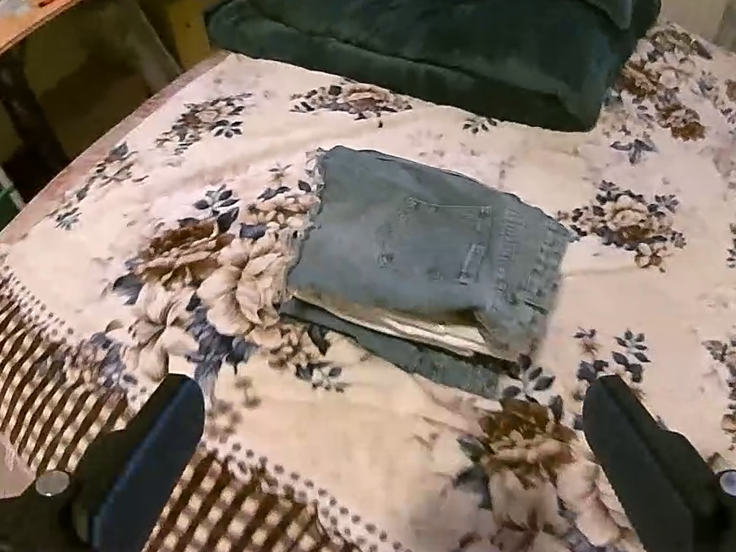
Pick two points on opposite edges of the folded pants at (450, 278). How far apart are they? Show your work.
Actual size: about 28.7 cm
Edge pixels: (306, 233), (549, 309)
Size in the image = sqrt((549 - 306)^2 + (309 - 233)^2) = 255 px
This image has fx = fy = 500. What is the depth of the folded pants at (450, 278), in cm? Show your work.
Depth = focal length * actual size / size in the image = 500 * 28.7 / 255 = 56.3 cm
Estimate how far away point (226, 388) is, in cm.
60.2
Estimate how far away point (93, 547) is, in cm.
6.3
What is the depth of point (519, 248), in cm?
55.0
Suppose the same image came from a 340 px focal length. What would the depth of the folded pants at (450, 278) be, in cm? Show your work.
Depth = focal length * actual size / size in the image = 340 * 28.7 / 255 = 38.3 cm
